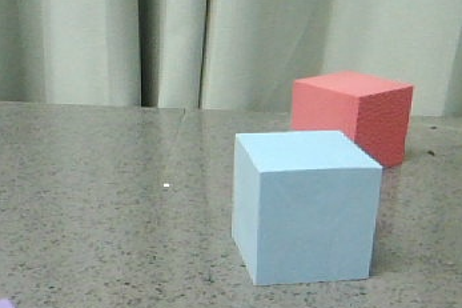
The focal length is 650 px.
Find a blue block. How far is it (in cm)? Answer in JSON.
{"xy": [306, 186], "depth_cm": 31.1}
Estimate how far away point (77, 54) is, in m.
0.625
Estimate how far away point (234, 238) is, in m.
0.371
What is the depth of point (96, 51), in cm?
61.8
